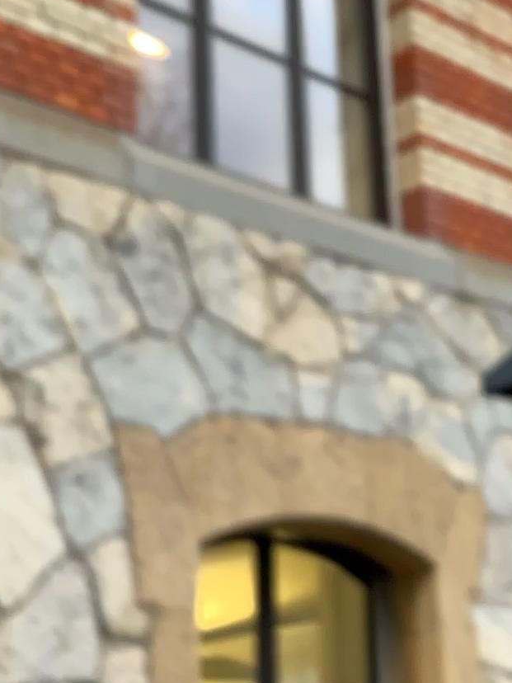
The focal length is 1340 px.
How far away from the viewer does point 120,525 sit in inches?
188

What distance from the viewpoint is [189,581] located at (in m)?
4.87

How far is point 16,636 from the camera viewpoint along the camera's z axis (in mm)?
4390

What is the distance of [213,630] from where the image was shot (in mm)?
4910

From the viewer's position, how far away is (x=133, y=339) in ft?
16.5
